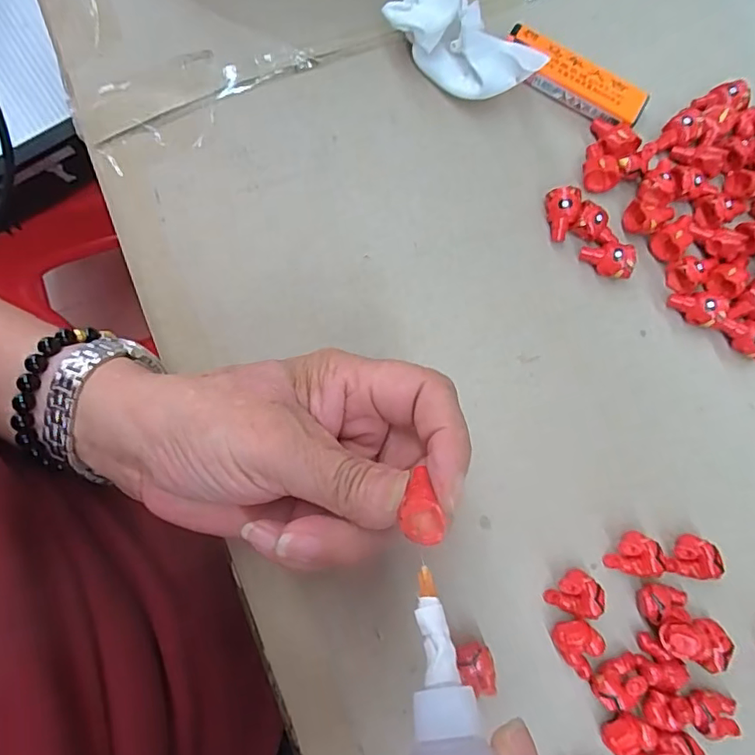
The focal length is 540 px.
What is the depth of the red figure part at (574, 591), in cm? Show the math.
Endpoints: (549, 588), (602, 615)
True size ≈ 2.7 cm
Apparent size = √((602 - 549)² + (615 - 588)²) = 59 px
Depth = focal length · true size / apparent size = 540 · 2.7 / 59 = 24.7 cm
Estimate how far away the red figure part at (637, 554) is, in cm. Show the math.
Endpoints: (602, 559), (665, 559)
True size ≈ 2.8 cm
Apparent size = 665 - 602 = 63 px
Depth = focal length · true size / apparent size = 540 · 2.8 / 63 = 24.0 cm
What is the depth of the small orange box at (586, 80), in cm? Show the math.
Endpoints: (507, 38), (641, 113)
True size ≈ 8.2 cm
Apparent size = √((641 - 507)² + (113 - 38)²) = 154 px
Depth = focal length · true size / apparent size = 540 · 8.2 / 154 = 28.8 cm
